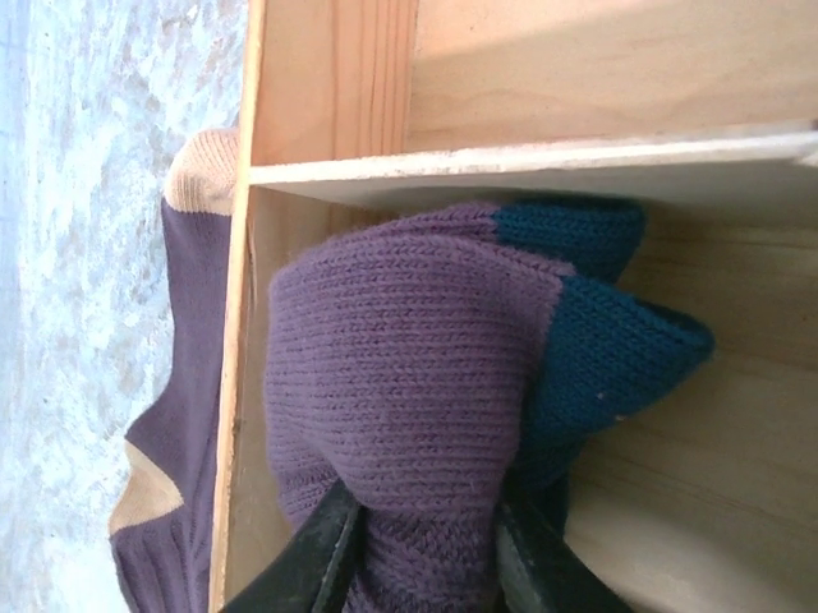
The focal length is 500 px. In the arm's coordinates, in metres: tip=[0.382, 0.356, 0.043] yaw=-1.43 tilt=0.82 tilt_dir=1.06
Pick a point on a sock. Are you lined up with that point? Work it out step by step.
Sock: at (160, 524)
Where the gripper would land, going straight down: (506, 454)
Offset right in the image ≈ -0.151 m
Offset up in the image ≈ -0.053 m
Image right, in the arm's axes = (cos(yaw), sin(yaw)) = (cos(-1.43), sin(-1.43)) = (0.140, -0.990)
Image up, in the arm's axes = (-sin(yaw), cos(yaw)) = (0.990, 0.140)
Move = offset right * image right + offset up * image up = -0.151 * (0.140, -0.990) + (-0.053) * (0.990, 0.140) = (-0.074, 0.142) m
Goal = tip + move = (0.382, 0.356) + (-0.074, 0.142) = (0.308, 0.498) m
Distance to move = sqrt((-0.074)^2 + 0.142^2) = 0.160 m
Lined up (within 0.02 m)? 0.160 >= 0.02, so no
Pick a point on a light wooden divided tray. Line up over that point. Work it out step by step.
Light wooden divided tray: at (387, 109)
Where the gripper would land, going straight down: (506, 454)
Offset right in the image ≈ -0.028 m
Offset up in the image ≈ 0.086 m
Image right, in the arm's axes = (cos(yaw), sin(yaw)) = (cos(-1.43), sin(-1.43)) = (0.140, -0.990)
Image up, in the arm's axes = (-sin(yaw), cos(yaw)) = (0.990, 0.140)
Move = offset right * image right + offset up * image up = -0.028 * (0.140, -0.990) + 0.086 * (0.990, 0.140) = (0.081, 0.040) m
Goal = tip + move = (0.382, 0.356) + (0.081, 0.040) = (0.463, 0.396) m
Distance to move = sqrt(0.081^2 + 0.040^2) = 0.090 m
Lined up before the move (within 0.02 m)? 0.090 >= 0.02, so no
